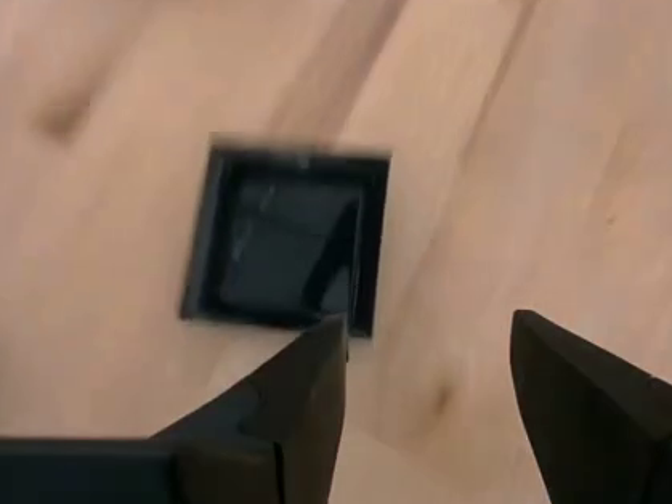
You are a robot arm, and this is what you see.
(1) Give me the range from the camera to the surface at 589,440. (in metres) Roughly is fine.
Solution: 0.07 m.
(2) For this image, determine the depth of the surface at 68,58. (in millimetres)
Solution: 220 mm.
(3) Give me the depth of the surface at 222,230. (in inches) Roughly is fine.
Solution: 7 in.
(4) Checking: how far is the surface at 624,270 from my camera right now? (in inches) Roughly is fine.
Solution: 7 in.
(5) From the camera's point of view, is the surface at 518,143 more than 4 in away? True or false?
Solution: True.
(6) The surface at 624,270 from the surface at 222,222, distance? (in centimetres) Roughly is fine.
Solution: 14 cm.
